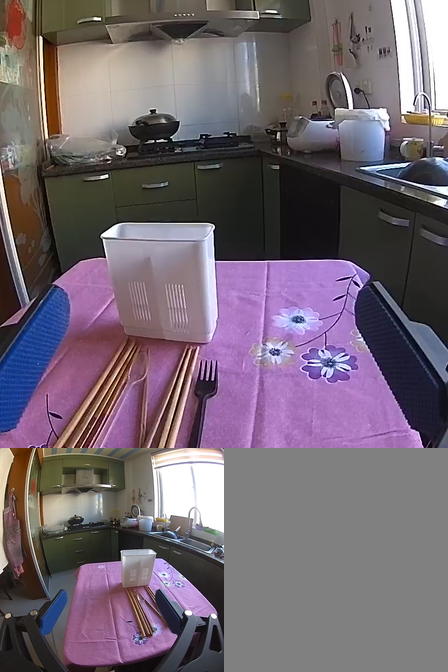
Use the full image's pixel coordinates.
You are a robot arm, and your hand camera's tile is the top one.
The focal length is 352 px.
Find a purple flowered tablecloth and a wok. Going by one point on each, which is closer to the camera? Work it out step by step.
Purple flowered tablecloth: pixel (290, 442), depth: about 27.0 cm
Wok: pixel (154, 127), depth: about 205.9 cm
Depths: 27.0 < 205.9
Answer: purple flowered tablecloth
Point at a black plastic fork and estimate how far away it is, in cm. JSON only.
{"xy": [200, 414], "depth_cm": 31.8}
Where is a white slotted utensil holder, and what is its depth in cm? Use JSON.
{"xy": [162, 280], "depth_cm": 43.4}
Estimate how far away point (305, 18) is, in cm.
207.9
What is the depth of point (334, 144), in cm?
163.6
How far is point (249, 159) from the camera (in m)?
2.021
